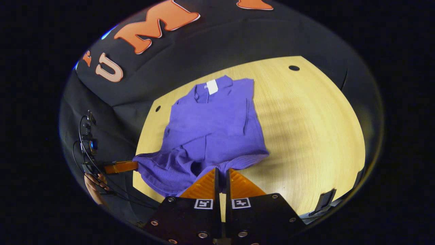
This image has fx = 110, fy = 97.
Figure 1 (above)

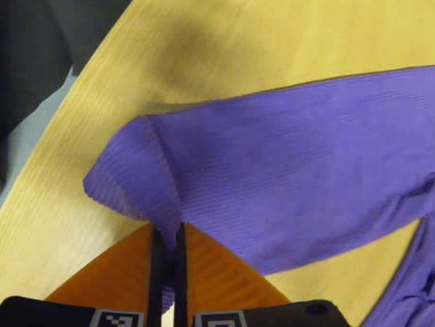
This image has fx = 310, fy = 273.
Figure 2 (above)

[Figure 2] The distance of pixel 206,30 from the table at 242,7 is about 4.4 cm.
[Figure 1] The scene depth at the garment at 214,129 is 36.9 cm.
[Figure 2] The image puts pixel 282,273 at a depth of 20.9 cm.
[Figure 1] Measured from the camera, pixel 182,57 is 42.6 cm away.
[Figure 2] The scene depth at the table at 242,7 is 22.0 cm.
